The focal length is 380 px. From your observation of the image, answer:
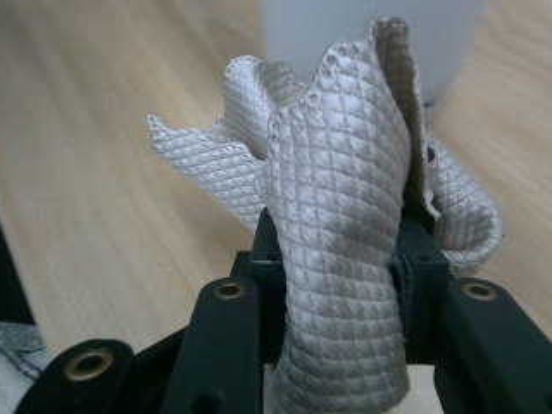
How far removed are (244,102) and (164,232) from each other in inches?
3.13

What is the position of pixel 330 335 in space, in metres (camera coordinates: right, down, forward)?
(0.010, 0.025, 0.071)

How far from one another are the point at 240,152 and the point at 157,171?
84mm

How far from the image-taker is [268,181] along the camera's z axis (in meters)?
0.08

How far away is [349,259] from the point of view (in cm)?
7.2

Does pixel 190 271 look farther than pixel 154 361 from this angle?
Yes

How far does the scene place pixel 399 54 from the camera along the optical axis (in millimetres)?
75

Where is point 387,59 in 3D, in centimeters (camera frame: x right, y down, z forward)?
(2.3, -3.1, 7.6)

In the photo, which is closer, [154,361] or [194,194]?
[154,361]

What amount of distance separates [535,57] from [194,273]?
0.625ft

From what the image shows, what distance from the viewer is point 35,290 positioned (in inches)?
5.94

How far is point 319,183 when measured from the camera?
71 millimetres

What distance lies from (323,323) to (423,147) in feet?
0.14

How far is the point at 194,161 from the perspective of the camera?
0.10m

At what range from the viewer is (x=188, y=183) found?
0.541 feet

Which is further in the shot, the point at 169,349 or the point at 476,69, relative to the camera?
the point at 476,69

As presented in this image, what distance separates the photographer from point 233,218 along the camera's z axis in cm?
15.5

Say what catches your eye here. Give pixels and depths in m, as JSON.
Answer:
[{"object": "crumpled grey cloth", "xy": [342, 199], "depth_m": 0.071}]
